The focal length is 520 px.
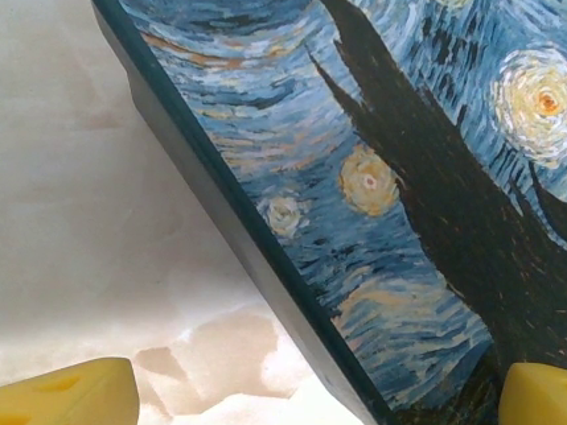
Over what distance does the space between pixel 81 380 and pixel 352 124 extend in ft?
0.20

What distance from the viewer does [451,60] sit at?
91 mm

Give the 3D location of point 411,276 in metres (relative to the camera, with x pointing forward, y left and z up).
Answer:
(0.084, -0.021, -0.010)

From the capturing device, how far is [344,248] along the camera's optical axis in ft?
0.27

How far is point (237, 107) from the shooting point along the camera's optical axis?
8.3 cm

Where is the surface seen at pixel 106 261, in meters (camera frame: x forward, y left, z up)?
(0.149, 0.049, -0.014)

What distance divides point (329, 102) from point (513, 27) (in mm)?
41

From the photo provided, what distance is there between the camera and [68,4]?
0.15m

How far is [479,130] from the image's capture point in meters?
0.09

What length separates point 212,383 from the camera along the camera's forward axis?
15.3 cm

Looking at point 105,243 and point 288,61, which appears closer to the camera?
point 288,61

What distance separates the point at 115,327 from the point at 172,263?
23mm

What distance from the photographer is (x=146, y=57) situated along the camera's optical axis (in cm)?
8.0

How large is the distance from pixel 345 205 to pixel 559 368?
4.7 centimetres

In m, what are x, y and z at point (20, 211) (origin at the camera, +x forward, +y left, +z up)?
(0.145, 0.071, 0.000)

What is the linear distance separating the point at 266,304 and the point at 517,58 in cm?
9.8

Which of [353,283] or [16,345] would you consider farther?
[16,345]

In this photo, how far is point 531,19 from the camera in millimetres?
96

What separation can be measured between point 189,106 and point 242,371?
97 millimetres

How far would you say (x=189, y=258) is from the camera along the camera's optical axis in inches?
6.04

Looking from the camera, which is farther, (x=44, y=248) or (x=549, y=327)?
(x=44, y=248)
